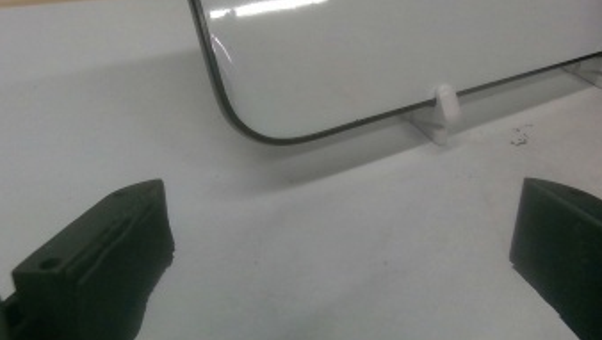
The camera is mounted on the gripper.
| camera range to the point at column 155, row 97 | 252 mm |
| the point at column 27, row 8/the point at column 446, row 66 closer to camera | the point at column 446, row 66 |
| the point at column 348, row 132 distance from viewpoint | 236 mm |
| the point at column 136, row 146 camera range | 218 mm |
